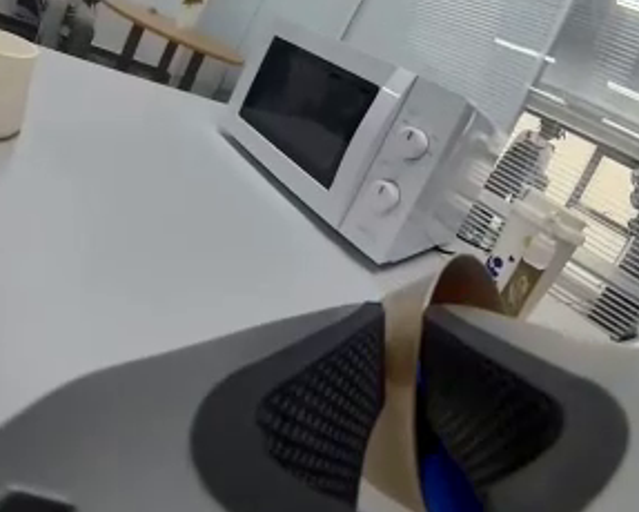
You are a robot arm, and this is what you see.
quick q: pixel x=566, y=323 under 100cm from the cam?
Yes.
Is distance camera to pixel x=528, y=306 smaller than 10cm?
No.
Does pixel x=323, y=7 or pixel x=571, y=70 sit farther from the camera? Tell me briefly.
Pixel x=323, y=7.
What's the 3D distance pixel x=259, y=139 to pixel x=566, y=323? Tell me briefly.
approx 64cm
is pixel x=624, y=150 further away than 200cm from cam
No.
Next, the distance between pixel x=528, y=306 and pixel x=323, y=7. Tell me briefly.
roughly 203cm
